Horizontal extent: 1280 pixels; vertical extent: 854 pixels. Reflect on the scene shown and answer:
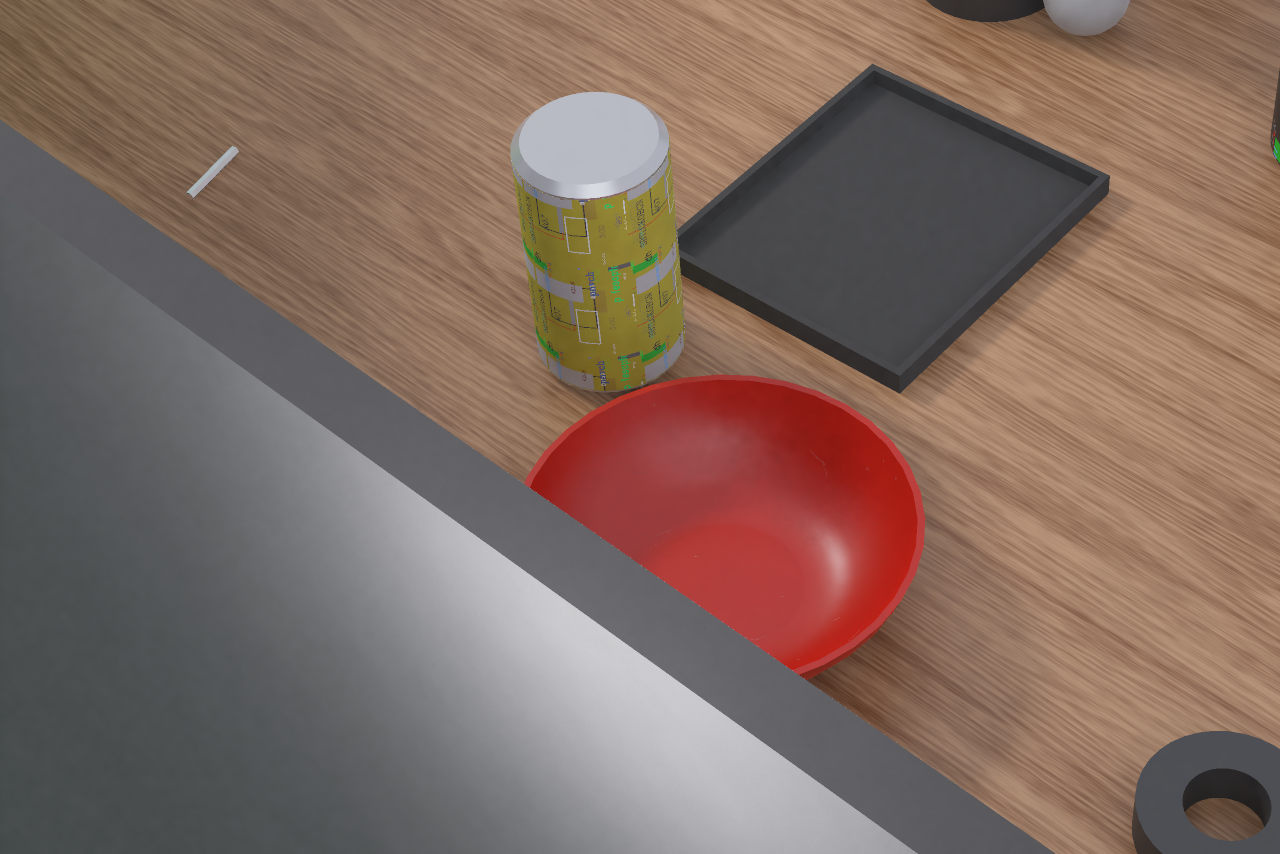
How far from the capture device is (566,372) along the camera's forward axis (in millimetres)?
1143

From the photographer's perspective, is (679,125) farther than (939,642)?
Yes

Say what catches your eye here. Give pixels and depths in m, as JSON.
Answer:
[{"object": "can", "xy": [600, 240], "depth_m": 1.077}]

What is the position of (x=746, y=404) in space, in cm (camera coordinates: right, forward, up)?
(4.4, 109.3, 0.9)

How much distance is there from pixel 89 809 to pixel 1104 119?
567mm

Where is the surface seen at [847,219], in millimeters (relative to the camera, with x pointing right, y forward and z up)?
(96, 1209, 96)

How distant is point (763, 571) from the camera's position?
1069 millimetres

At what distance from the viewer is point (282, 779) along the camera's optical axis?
0.893 meters

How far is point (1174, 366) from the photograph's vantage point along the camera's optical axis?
1.136 m

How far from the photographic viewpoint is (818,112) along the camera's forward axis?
1.249m

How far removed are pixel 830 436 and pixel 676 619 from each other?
1.498ft

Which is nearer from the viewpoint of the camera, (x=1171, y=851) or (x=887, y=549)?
(x=1171, y=851)

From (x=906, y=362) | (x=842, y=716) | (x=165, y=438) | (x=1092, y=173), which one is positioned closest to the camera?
(x=842, y=716)

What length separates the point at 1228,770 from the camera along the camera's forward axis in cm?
97.0

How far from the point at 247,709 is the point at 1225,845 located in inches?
13.97

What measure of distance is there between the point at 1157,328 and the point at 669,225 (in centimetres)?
22.5

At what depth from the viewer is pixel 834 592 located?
1057mm

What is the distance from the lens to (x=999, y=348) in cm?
115.1
